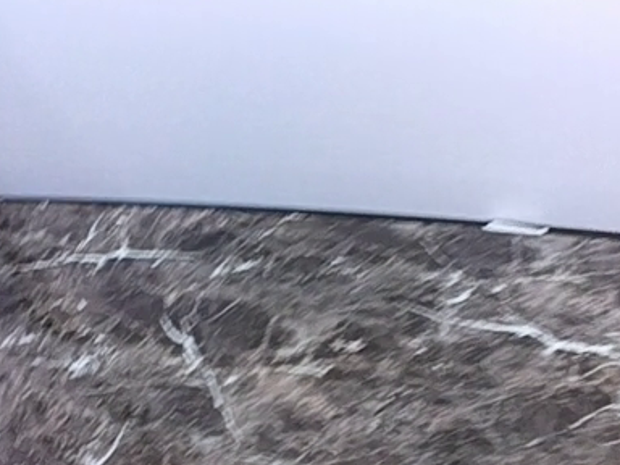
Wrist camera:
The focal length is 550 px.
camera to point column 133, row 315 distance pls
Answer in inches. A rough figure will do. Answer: It's about 21 inches away.
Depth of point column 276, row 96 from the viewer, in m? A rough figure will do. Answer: Its depth is about 0.57 meters.
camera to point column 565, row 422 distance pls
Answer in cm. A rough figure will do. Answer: Approximately 37 centimeters.
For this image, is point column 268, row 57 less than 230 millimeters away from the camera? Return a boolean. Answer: false
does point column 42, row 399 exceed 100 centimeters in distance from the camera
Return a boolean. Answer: false
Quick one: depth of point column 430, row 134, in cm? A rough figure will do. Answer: 54 centimeters or so.
